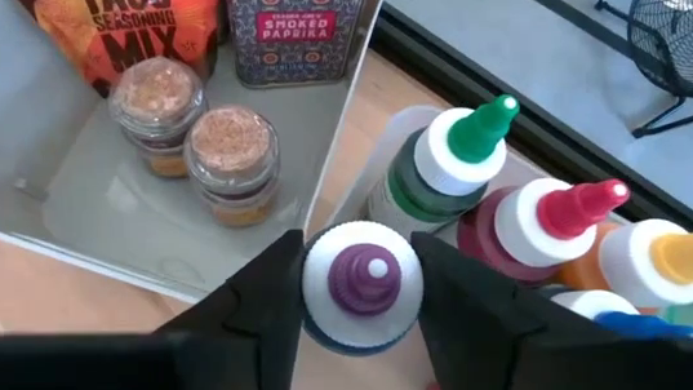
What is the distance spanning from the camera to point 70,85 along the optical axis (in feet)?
0.641

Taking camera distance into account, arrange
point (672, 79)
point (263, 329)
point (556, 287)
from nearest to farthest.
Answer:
point (263, 329), point (556, 287), point (672, 79)

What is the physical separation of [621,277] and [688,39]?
1.511 m

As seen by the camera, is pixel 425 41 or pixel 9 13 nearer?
pixel 9 13

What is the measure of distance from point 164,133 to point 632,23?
1.669 meters

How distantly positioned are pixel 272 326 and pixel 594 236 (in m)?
0.113

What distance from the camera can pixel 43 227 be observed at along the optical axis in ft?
0.640

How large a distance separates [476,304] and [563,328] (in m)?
0.013

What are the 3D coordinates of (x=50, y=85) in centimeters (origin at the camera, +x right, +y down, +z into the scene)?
(-13.5, -5.0, 18.1)

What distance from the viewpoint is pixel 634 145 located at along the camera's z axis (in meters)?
1.310

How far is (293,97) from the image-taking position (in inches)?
9.49

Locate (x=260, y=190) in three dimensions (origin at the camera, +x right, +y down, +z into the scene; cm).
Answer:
(-3.7, -0.2, 17.9)

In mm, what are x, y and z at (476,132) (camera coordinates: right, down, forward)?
(39, -19, 129)

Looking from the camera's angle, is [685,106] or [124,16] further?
[685,106]

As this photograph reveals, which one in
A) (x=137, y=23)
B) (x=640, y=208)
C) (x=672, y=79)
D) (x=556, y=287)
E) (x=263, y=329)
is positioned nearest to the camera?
(x=263, y=329)

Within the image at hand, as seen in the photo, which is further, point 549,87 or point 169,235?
point 549,87

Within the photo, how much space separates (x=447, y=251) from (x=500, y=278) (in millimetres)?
15

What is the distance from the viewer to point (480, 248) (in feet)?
0.502

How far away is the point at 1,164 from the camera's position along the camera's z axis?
168 mm

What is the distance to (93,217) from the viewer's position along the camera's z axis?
20.2 centimetres

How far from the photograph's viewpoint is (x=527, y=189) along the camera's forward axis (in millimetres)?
140

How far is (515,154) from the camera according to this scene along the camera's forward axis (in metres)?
0.255

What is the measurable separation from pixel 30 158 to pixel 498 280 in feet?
0.679
